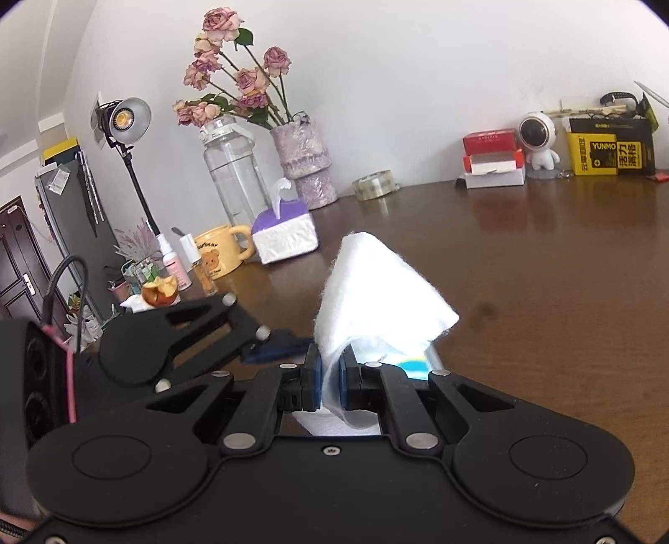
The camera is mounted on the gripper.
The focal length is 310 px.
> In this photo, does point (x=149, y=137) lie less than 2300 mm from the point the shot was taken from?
yes
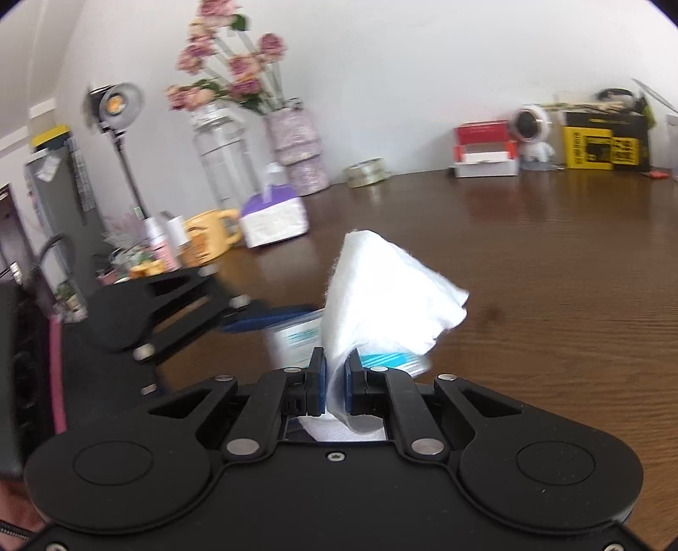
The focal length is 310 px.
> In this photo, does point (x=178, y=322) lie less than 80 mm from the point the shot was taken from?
no
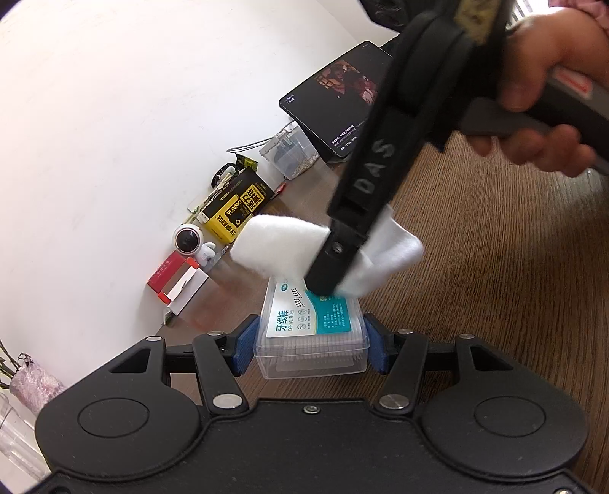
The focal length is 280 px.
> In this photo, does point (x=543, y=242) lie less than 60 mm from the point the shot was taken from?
no
